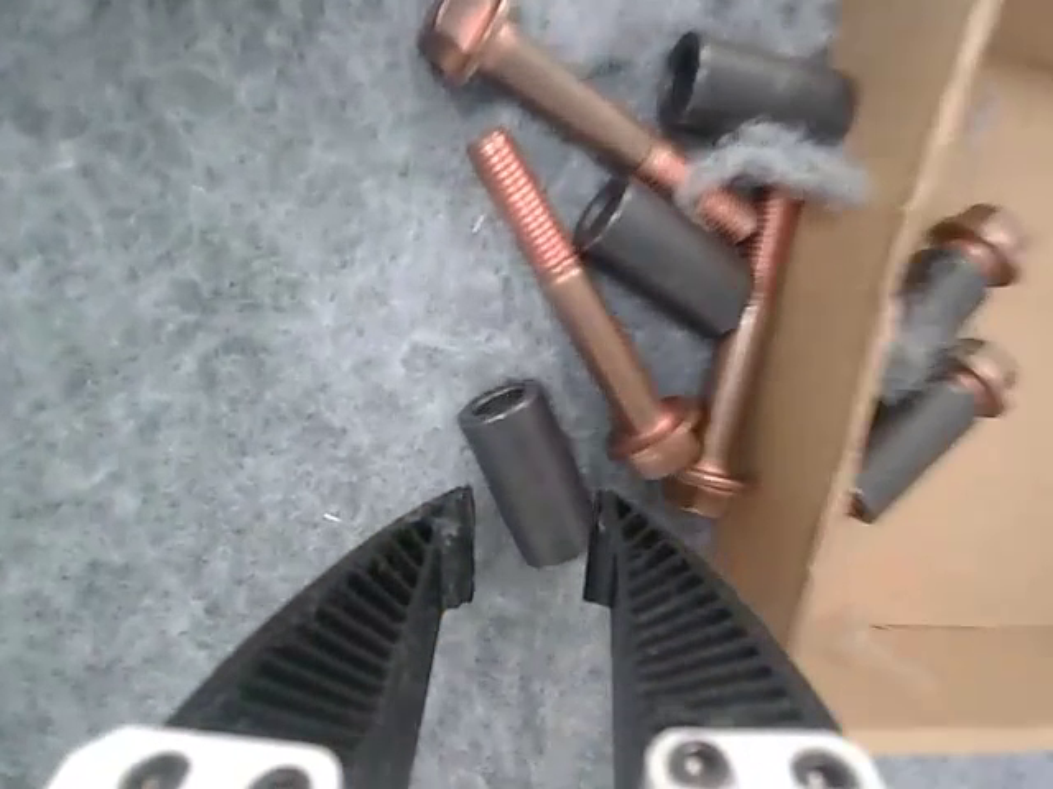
With the camera held level facing north, which way from centre lies the cardboard box at x=848, y=311, east or west?
A) west
B) east
B
Which side of the image, right or left, is farther from the cardboard box at x=848, y=311?
A) left
B) right
A
